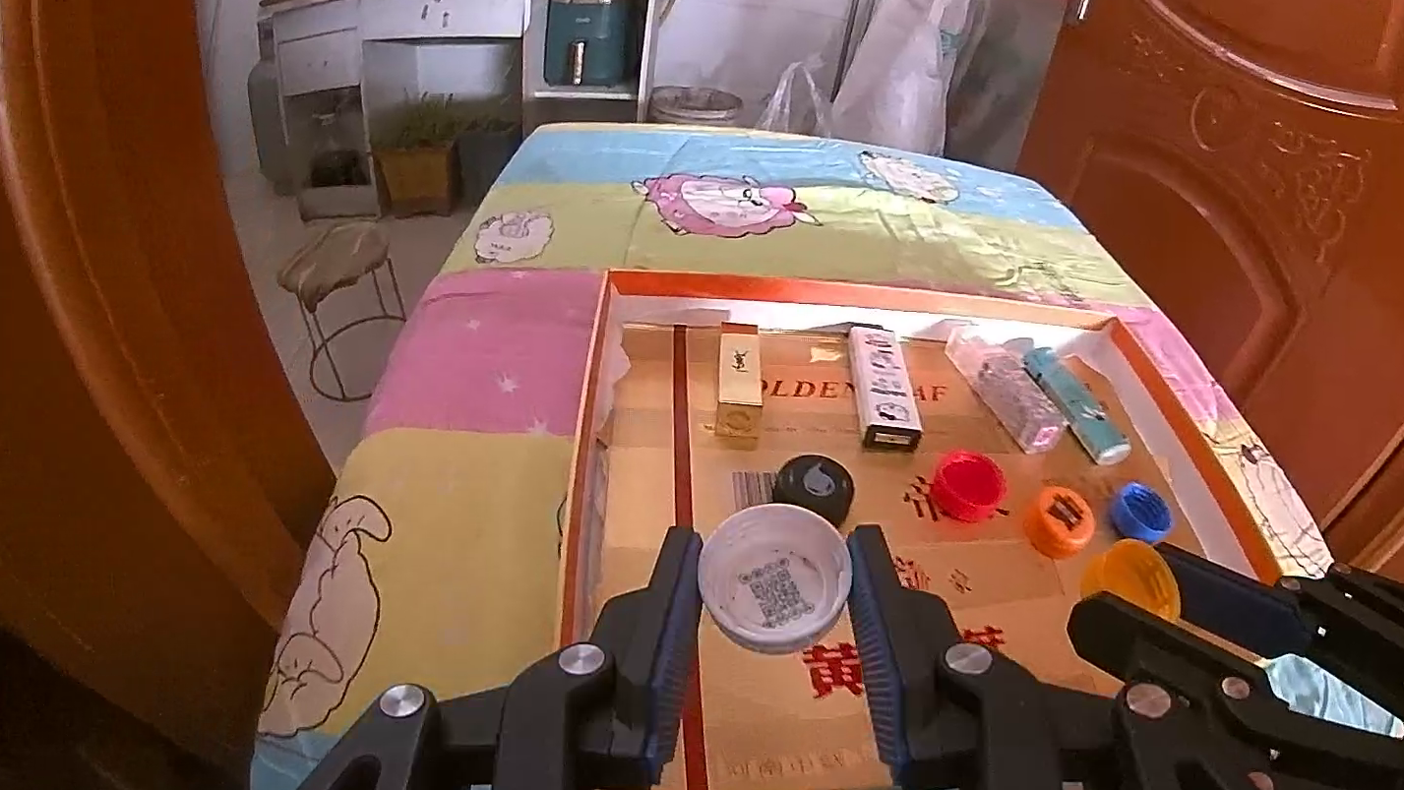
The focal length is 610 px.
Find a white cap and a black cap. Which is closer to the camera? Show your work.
White cap: at (774, 568), depth ≈ 11.8 cm
Black cap: at (819, 483), depth ≈ 22.0 cm
Depths: 11.8 < 22.0
Closer: white cap
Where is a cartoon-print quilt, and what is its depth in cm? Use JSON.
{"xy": [436, 545], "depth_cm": 18.8}
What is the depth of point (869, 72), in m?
1.36
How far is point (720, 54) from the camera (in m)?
1.76
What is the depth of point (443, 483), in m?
0.21
